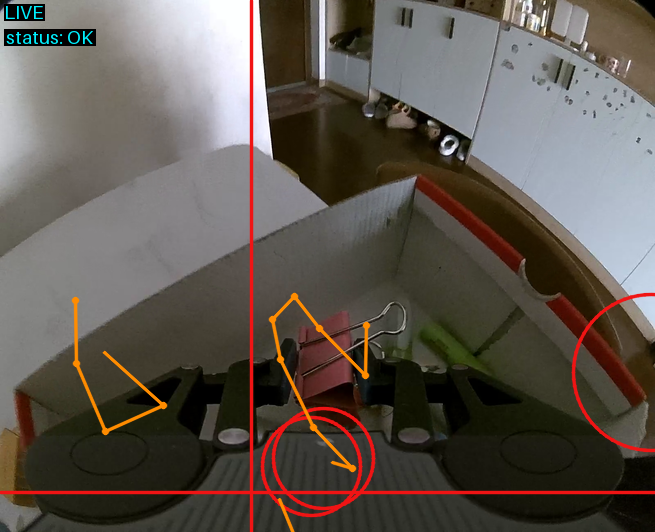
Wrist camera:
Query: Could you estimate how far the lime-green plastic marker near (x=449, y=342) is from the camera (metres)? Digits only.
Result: 0.206
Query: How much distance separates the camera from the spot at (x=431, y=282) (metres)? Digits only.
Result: 0.212
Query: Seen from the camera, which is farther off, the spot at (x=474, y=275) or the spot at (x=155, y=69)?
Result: spot at (x=155, y=69)
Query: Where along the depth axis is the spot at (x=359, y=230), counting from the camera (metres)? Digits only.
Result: 0.191
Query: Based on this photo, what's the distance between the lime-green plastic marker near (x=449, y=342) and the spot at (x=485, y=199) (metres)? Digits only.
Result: 0.165
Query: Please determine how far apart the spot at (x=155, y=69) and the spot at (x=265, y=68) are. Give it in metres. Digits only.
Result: 1.791
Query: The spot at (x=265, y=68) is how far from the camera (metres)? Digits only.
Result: 2.099
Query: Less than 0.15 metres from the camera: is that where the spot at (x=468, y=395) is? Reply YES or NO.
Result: YES
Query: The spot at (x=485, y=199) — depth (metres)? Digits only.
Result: 0.278
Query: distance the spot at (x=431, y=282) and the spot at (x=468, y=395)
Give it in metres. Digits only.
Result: 0.146
